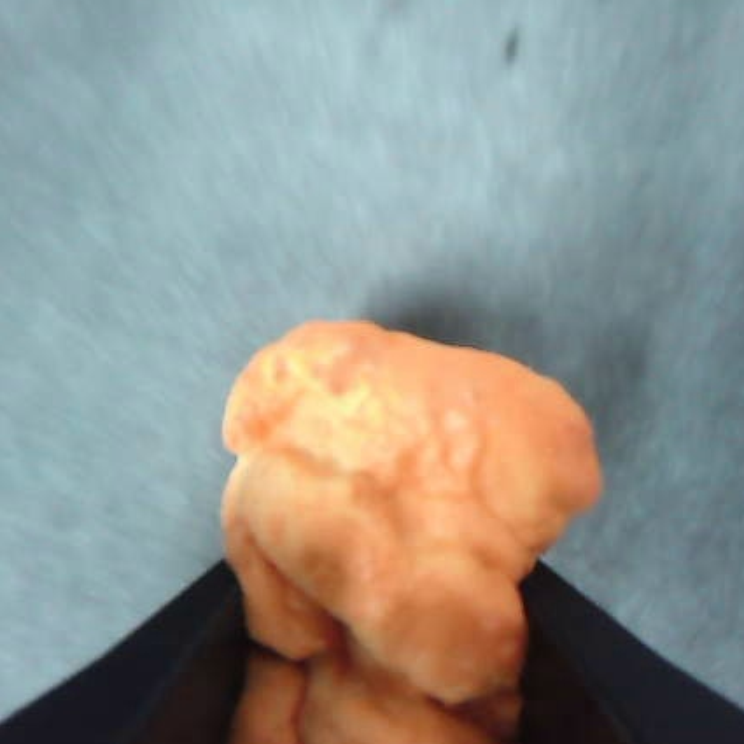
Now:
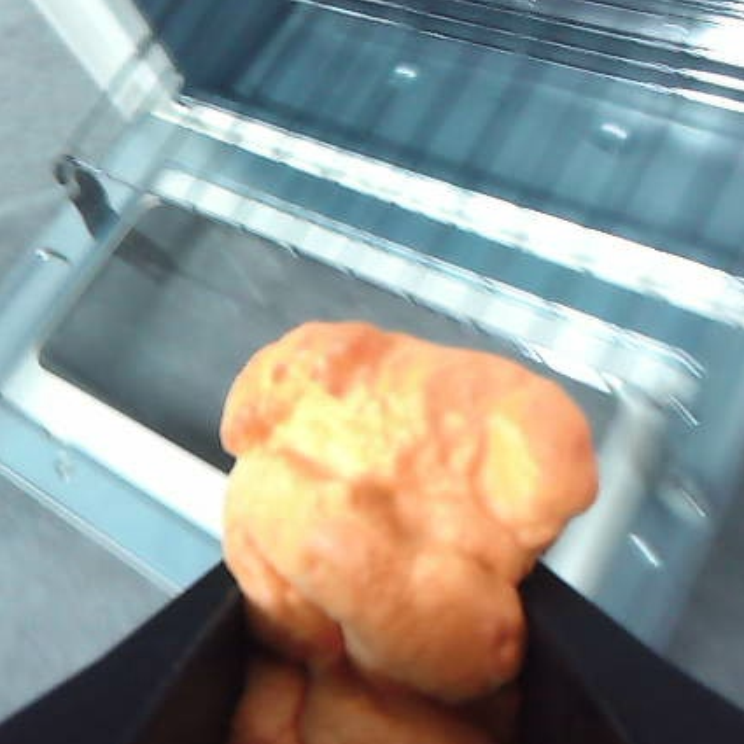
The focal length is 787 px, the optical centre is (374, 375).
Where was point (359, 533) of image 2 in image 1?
moved
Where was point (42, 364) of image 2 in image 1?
out of view
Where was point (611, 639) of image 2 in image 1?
on the gripper
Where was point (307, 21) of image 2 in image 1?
out of view
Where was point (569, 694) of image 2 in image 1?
on the gripper
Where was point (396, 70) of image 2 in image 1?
out of view
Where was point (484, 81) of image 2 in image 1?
out of view
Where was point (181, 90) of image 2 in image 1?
out of view
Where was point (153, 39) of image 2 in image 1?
out of view
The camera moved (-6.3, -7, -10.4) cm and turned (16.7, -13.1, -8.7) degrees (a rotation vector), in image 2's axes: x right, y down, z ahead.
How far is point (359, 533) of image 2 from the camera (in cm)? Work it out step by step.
Match in image 1: it moved, so can't triangulate
Estimated depth ~ 8.9 cm
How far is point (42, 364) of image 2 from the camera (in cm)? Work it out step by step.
Match in image 1: out of view, so can't triangulate
Estimated depth ~ 33.1 cm
